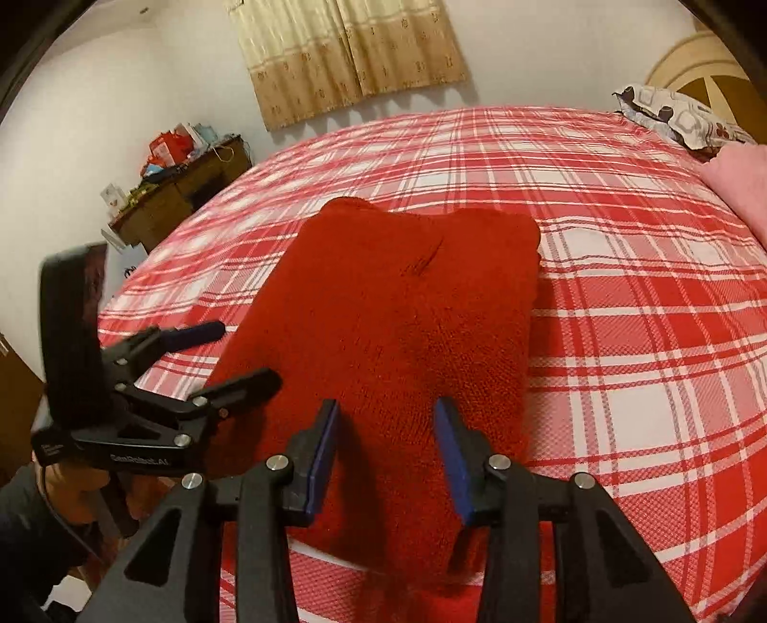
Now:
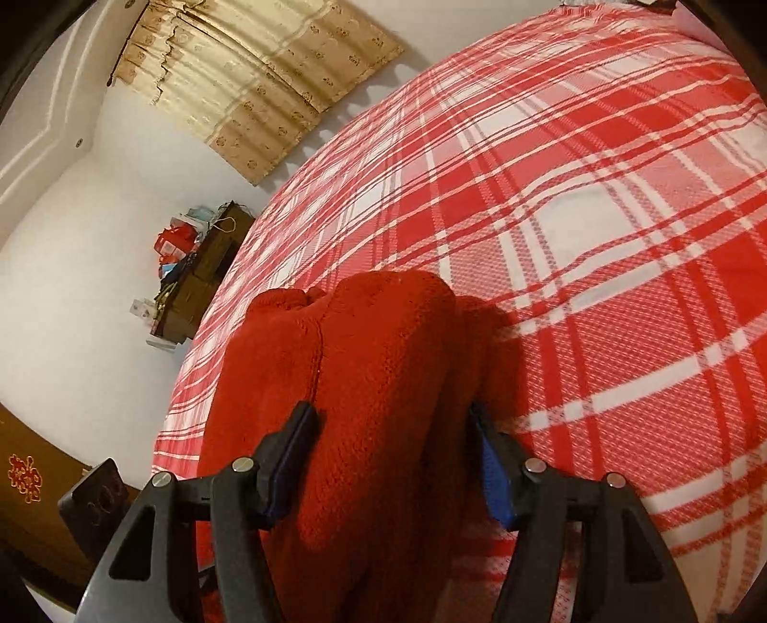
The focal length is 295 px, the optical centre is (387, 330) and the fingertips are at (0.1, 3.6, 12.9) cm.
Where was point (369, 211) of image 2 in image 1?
[436, 187]
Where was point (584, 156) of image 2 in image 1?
[597, 217]
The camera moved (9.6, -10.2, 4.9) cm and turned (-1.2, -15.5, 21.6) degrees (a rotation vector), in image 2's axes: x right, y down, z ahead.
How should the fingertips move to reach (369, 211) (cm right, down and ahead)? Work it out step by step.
Same point in image 1: (436, 187)
Lens distortion: small
Without the rotation = (436, 187) rotated by (1.2, 15.5, -21.6) degrees = (459, 147)
Disparity in x = 459 - 369 = 90 px
Pixels from centre = 459 - 387 = 72 px
Depth = (focal length * move right - pixels from centre * move ahead) / disparity = (295 * 9.6 - 72 * 4.9) / 90 = (2832 - 352.8) / 90 = 2479.2 / 90 = 27.5 cm
Right of the camera ≈ -1.8 cm
Down from the camera ≈ -11.8 cm
Offset = (right, down, depth) - fingertips = (-1.8, -11.8, 27.5) - (0.1, 3.6, 12.9) = (-1.9, -15.4, 14.6) cm
Is that point where the fingertips would close? no
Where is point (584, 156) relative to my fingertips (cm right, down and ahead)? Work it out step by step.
Same point in image 1: (597, 217)
Lens distortion: too large to triangulate
Depth ≈ 12.3 cm
Right of the camera ≈ 11.8 cm
Down from the camera ≈ -10.3 cm
Offset = (right, down, depth) - fingertips = (11.8, -10.3, 12.3) - (0.1, 3.6, 12.9) = (11.7, -13.9, -0.6) cm
Is that point where the fingertips would close? no
